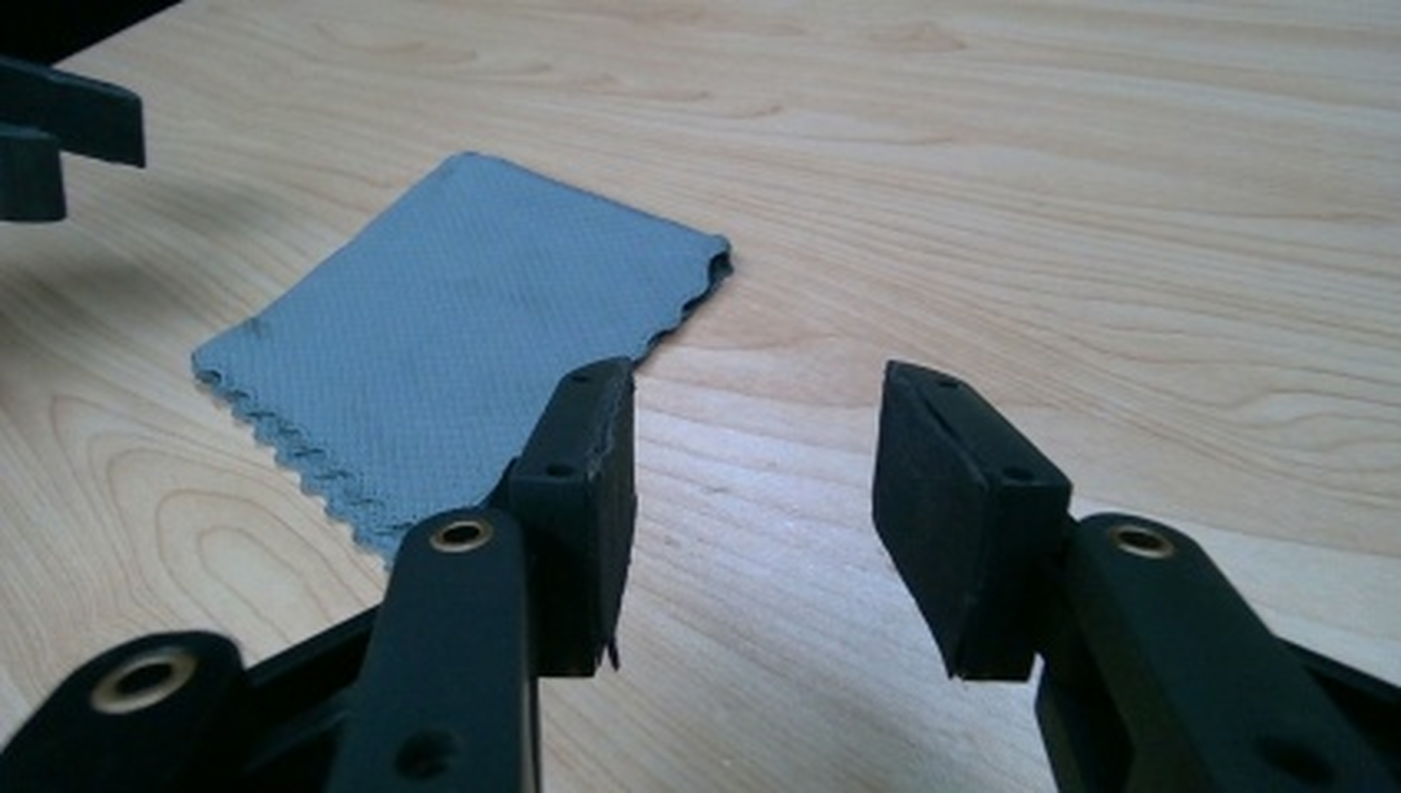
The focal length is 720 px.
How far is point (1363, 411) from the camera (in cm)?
15.1
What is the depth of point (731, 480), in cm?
16.6
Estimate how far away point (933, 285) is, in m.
0.195
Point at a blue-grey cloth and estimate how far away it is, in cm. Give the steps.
Pixel: (507, 279)
Edges: (292, 467), (595, 196)
Span in pixels = sqrt((595 - 292)^2 + (467 - 196)^2) = 407 px
Physical span ≈ 12.3 cm
Depth = focal length * physical span / span in pixels = 720 * 12.3 / 407 = 21.8 cm
